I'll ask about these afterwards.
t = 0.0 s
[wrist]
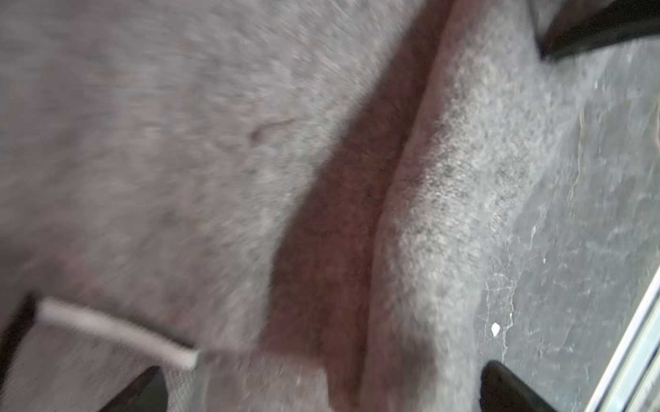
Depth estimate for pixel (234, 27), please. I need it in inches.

5.4in

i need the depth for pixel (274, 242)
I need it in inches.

6.5in

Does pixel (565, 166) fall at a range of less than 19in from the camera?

yes

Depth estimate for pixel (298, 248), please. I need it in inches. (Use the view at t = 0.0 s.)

6.7in

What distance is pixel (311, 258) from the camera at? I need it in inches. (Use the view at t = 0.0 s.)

6.8in

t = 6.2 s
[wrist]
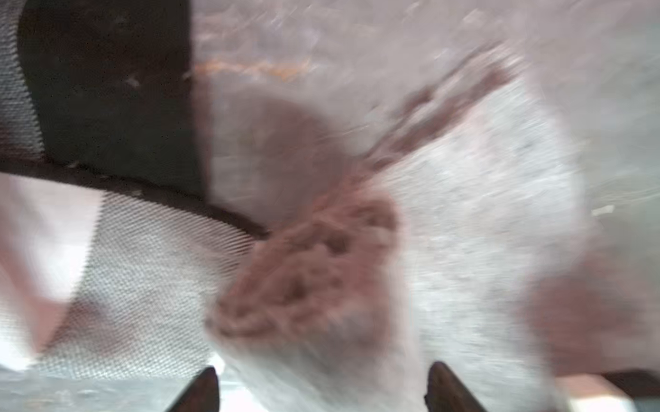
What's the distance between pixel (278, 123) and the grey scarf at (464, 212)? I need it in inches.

5.8in

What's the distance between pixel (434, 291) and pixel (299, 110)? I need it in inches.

5.9in

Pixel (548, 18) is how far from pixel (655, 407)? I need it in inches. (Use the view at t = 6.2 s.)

10.8in

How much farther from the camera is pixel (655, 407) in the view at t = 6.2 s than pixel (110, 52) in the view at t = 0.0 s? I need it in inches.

1.2in

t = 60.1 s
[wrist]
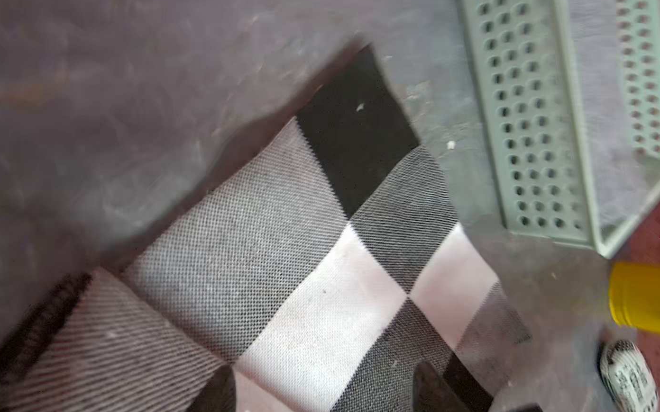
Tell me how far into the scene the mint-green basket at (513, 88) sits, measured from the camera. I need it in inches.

11.3in

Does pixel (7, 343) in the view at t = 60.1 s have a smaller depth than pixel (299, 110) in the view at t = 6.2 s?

yes

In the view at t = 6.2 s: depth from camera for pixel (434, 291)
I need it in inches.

9.0in

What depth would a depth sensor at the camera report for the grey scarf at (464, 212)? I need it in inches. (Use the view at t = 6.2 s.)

9.4in

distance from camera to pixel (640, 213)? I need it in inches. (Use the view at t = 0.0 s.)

8.8in

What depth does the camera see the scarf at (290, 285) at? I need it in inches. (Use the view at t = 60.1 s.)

7.9in

